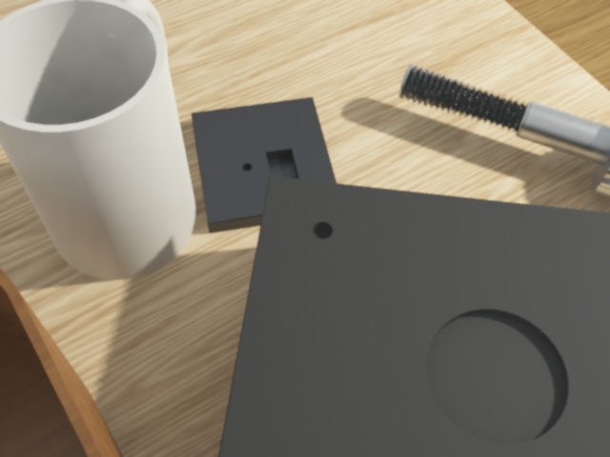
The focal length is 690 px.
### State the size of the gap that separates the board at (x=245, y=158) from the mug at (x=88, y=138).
5 millimetres

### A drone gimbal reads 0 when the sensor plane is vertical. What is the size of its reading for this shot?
57 degrees

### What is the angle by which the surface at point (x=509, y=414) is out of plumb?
90 degrees

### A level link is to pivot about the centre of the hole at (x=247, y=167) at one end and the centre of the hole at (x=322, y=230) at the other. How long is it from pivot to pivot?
77 millimetres

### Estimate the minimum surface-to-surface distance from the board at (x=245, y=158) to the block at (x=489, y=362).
12 millimetres

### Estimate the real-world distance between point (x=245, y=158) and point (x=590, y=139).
172 millimetres

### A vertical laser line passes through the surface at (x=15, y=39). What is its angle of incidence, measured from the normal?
90 degrees

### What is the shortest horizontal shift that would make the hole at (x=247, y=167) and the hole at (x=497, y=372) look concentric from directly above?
160 millimetres

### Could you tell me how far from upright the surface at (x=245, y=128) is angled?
90 degrees

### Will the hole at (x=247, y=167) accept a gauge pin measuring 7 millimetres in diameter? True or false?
false

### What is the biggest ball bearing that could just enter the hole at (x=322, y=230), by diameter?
8 millimetres

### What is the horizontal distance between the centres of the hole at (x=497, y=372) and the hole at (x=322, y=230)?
85 millimetres

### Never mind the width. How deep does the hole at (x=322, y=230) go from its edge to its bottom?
5 millimetres

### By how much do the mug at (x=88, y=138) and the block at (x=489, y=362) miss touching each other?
40 millimetres

